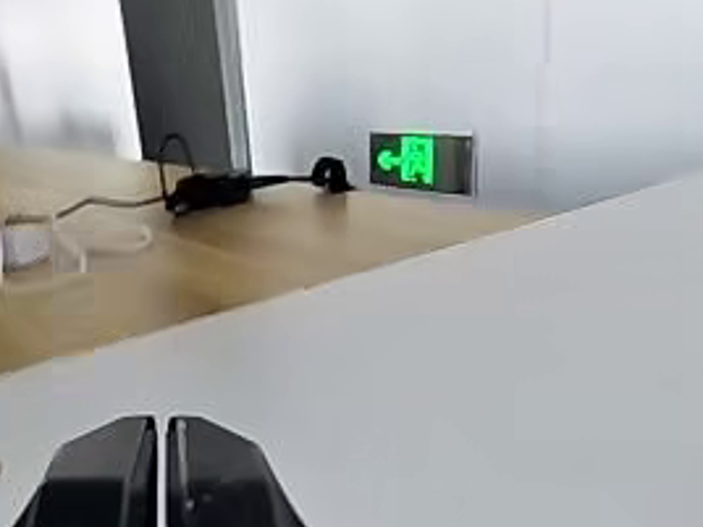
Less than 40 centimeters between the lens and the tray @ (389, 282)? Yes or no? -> Can't see any tray.
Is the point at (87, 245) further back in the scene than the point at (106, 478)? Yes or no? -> Yes.
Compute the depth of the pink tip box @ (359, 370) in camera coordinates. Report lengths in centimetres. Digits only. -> Not in view.
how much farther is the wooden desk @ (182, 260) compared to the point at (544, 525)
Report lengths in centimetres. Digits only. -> 41
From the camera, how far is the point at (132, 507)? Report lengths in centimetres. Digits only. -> 7
